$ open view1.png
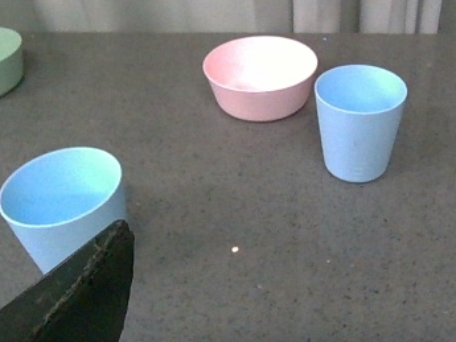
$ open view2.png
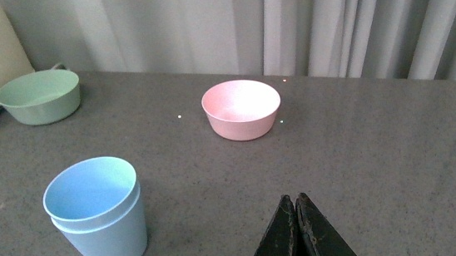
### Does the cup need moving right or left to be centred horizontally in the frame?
Right

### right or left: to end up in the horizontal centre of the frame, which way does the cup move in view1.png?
Left

